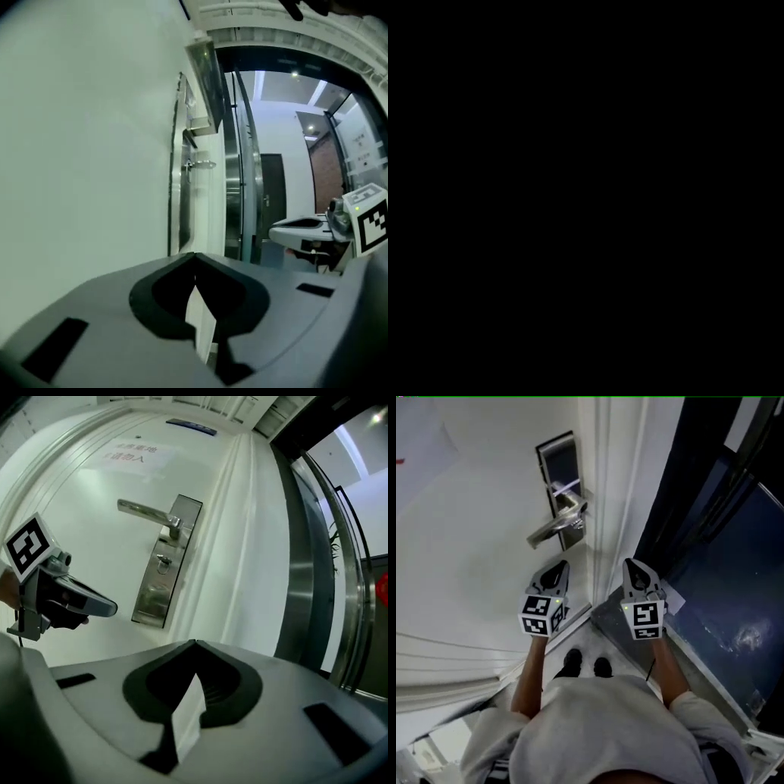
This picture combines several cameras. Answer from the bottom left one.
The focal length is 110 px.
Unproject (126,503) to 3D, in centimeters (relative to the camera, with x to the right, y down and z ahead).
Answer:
(-12.0, -15.2, 15.6)

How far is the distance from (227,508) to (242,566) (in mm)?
155

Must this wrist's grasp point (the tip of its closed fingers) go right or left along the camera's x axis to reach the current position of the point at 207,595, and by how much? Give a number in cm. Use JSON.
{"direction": "right", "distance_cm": 3.0}

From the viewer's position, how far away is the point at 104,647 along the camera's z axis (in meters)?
0.199

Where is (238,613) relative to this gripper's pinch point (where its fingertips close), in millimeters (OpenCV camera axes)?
(91, -5, 104)

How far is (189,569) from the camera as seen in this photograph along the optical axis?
247 mm

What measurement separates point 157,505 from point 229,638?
1.138 ft

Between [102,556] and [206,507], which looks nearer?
[102,556]

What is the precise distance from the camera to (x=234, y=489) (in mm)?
245

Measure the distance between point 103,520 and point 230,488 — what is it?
13.66 inches

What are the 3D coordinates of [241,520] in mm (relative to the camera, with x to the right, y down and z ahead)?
(112, -165, 234)

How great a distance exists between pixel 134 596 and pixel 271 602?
31.2cm

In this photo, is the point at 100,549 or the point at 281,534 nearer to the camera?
the point at 100,549

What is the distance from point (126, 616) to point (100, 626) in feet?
0.229

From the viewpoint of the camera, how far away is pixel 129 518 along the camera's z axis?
0.224 meters

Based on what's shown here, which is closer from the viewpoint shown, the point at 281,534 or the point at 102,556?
the point at 102,556

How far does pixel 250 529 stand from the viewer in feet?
0.762

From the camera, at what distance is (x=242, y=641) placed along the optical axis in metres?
0.226

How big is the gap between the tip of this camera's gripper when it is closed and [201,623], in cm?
10.2

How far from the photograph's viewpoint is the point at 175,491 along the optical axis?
0.250 meters

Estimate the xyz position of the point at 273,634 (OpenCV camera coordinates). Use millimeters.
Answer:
(202, 114, 244)

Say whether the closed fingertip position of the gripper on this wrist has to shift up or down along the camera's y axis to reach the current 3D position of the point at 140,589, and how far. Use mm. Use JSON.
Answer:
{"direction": "up", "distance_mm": 51}

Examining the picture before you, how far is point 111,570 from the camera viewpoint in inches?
8.38

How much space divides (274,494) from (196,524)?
34.6cm

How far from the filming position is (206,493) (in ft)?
0.882
